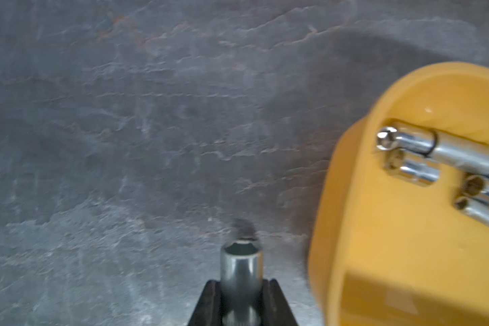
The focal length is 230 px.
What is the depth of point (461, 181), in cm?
17.2
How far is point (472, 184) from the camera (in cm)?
16.6
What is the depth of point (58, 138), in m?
0.168
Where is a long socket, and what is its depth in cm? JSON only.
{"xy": [241, 255], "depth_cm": 8.6}
